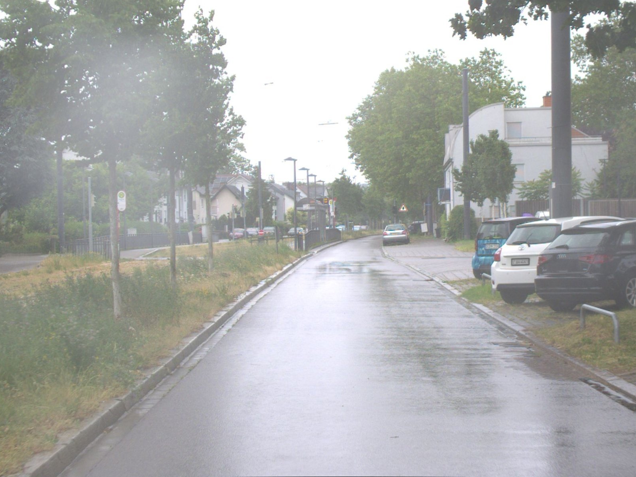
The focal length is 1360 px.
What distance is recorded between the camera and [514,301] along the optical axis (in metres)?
25.4

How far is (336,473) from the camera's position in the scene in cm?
812

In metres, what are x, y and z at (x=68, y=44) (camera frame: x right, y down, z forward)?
(-3.02, -2.33, 16.55)

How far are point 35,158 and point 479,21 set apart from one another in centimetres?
5907

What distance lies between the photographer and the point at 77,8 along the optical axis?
1668 cm

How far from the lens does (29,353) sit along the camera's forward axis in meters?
11.3

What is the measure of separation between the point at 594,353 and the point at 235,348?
14.6 ft

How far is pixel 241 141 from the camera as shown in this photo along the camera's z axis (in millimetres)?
30822

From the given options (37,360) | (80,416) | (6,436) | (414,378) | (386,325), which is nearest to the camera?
(6,436)

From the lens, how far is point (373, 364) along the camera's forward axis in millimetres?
15144

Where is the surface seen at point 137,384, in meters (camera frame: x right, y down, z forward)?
(-1.52, 1.22, 11.51)

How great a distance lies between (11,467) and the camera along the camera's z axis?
7.51 metres

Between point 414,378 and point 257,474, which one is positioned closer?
point 257,474

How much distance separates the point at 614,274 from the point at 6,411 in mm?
13319

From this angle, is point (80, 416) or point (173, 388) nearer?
point (80, 416)

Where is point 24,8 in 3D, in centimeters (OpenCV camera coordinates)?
(-352, -274, 1638)

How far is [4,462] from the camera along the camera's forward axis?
7.44m

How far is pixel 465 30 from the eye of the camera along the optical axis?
21125mm

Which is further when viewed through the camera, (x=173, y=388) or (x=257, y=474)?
(x=173, y=388)

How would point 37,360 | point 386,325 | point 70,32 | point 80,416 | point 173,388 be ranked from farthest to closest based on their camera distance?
point 386,325, point 70,32, point 173,388, point 37,360, point 80,416

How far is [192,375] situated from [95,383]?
292 cm

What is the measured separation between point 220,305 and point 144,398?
1085 centimetres

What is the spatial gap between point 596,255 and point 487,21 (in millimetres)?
3972
